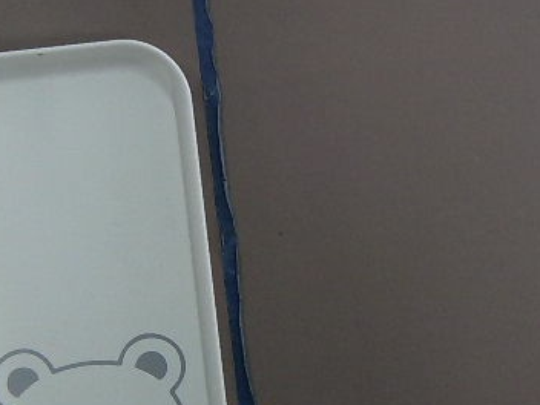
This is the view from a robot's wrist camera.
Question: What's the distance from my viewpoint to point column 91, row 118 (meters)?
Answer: 0.382 m

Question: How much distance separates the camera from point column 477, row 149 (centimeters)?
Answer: 38.8 cm

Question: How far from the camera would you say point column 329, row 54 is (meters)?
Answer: 0.384 m

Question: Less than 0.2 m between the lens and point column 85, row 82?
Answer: No

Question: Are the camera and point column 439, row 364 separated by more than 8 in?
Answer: Yes

